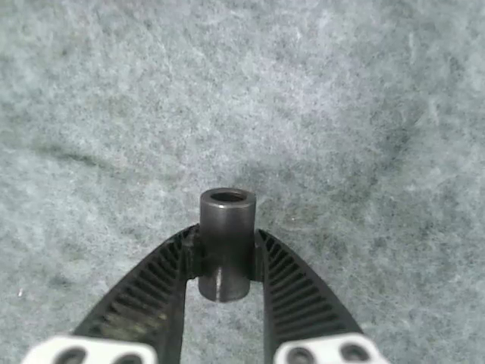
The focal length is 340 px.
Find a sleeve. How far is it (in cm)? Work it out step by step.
Pixel: (226, 246)
Opposite edges: (226, 302), (227, 187)
Span in pixels = sqrt((227 - 226)**2 + (302 - 187)**2) = 115 px
Actual span ~ 4.0 cm
Depth = focal length * actual span / span in pixels = 340 * 4.0 / 115 = 11.8 cm
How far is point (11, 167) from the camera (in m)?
0.143
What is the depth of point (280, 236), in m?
0.145
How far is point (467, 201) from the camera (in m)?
0.146
